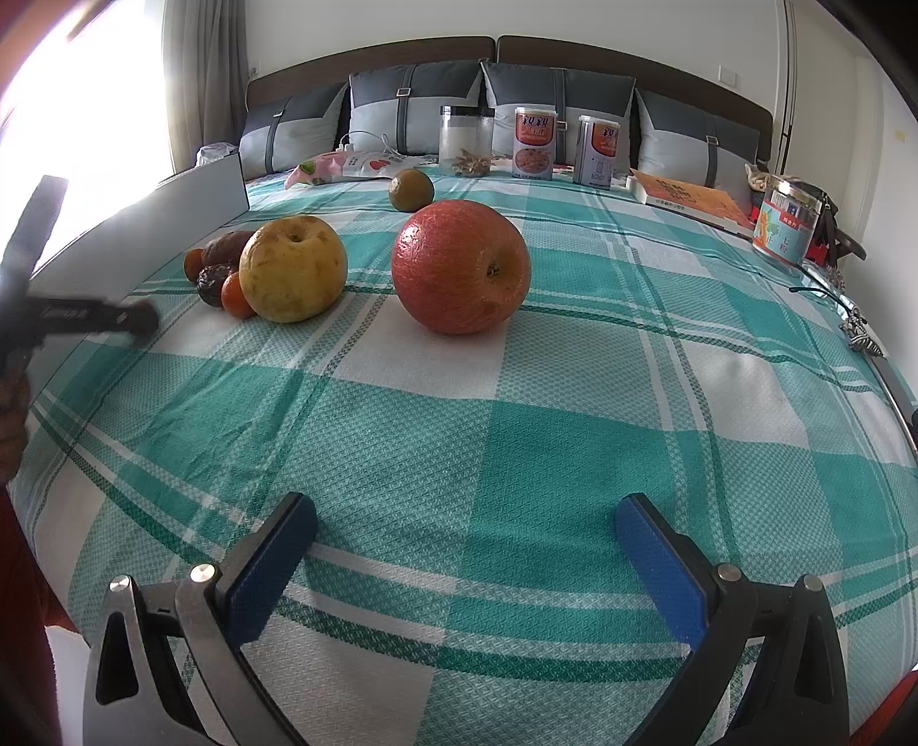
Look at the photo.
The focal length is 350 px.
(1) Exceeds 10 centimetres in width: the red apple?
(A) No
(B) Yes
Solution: (A) No
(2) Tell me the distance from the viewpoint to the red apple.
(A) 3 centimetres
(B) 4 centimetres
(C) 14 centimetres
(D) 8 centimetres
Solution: (C) 14 centimetres
